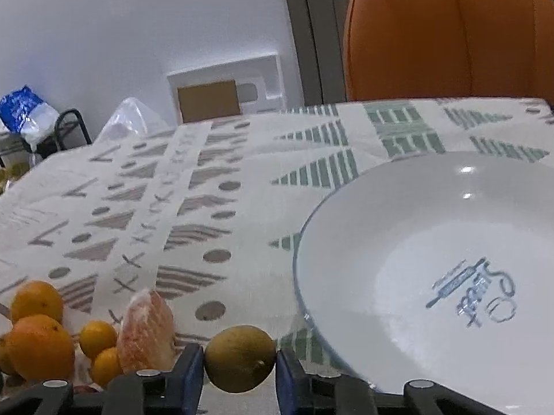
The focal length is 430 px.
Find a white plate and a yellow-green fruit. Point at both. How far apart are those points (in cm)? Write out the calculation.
White plate: at (499, 280), depth ~ 21.3 cm
Yellow-green fruit: at (241, 353), depth ~ 13.1 cm
Difference across the image ~ 14.8 cm
Depth difference = 21.3 - 13.1 = 8.2 cm
Total distance = sqrt(difference across the image**2 + depth difference**2) = sqrt(14.8**2 + 8.2**2) = 16.9 cm
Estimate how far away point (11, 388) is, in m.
0.233
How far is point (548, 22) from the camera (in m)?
0.517
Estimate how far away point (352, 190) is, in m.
0.258
